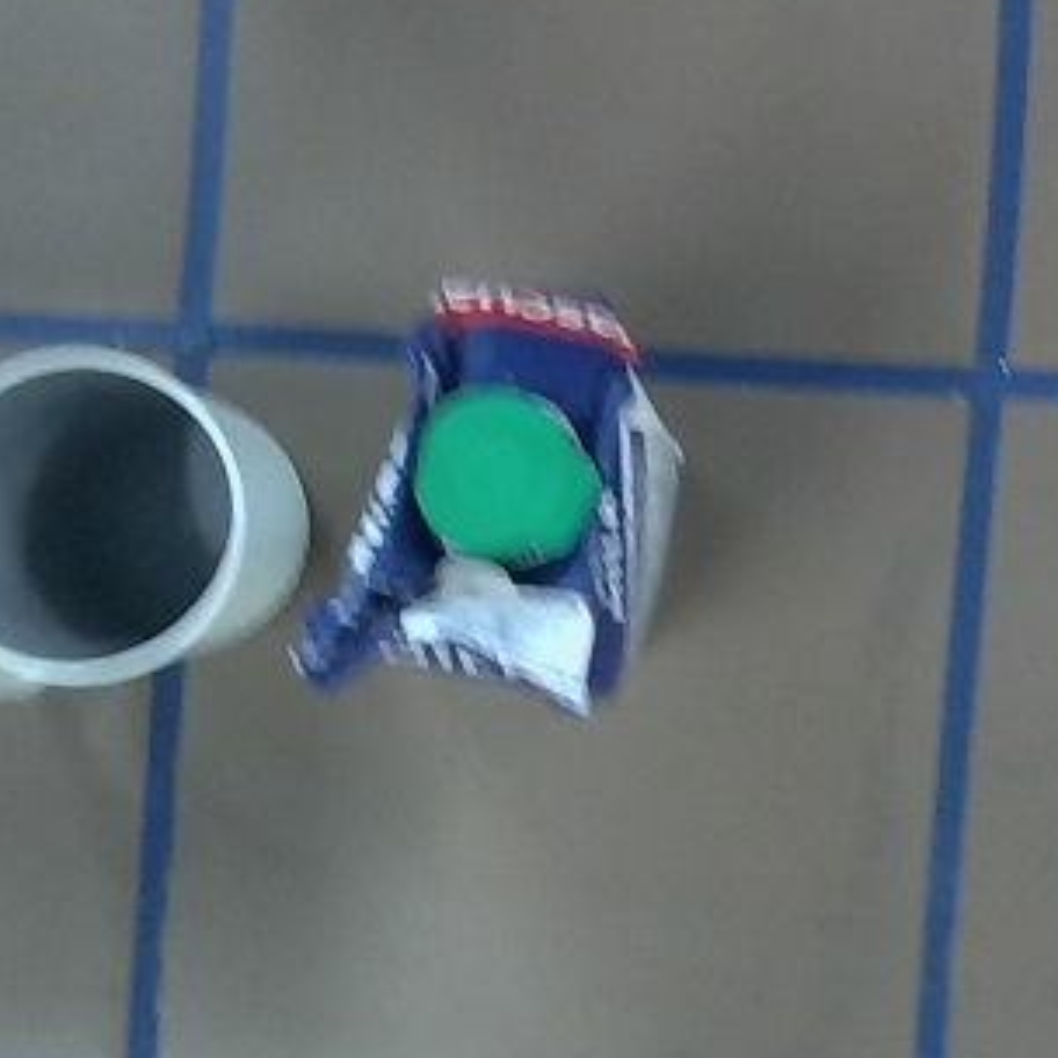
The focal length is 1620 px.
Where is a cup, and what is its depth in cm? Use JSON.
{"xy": [109, 527], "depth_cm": 49.4}
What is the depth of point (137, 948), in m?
0.504
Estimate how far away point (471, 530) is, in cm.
29.8
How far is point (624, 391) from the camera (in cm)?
32.3
